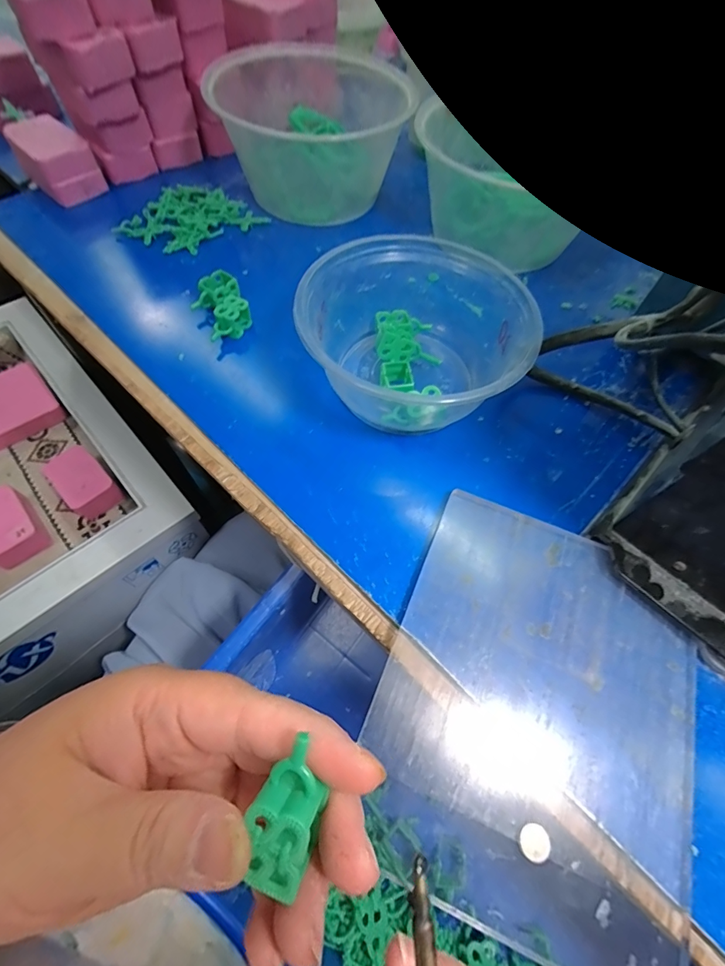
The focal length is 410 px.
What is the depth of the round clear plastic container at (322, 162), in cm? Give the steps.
Edge pixels: (204, 101), (417, 101)
True span: about 18.8 cm
Span in pixels = 417 - 204 = 213 px
Depth = focal length * true span / span in pixels = 410 * 18.8 / 213 = 36.2 cm
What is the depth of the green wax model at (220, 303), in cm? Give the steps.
Edge pixels: (206, 275), (239, 338)
True span: about 5.1 cm
Span in pixels = sqrt((239 - 206)^2 + (338 - 275)^2) = 71 px
Depth = focal length * true span / span in pixels = 410 * 5.1 / 71 = 29.5 cm
